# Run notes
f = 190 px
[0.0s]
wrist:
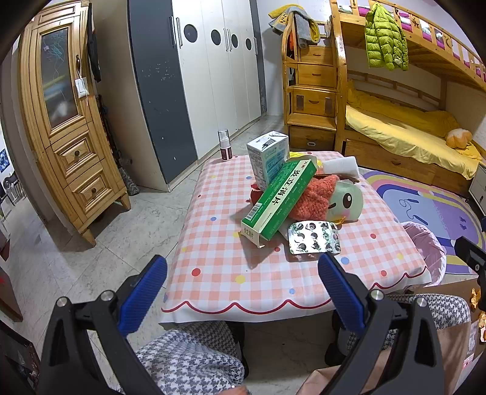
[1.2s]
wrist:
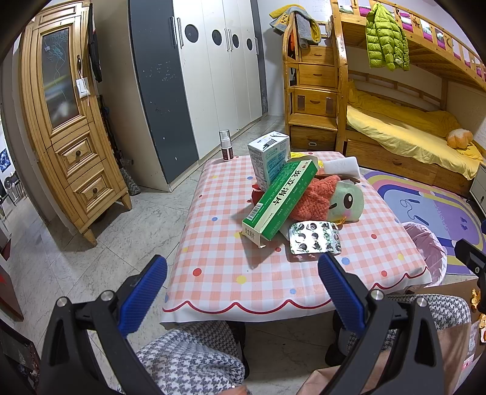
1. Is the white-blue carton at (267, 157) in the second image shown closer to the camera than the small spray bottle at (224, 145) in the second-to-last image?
yes
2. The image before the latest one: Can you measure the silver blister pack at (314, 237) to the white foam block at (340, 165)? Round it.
15 cm
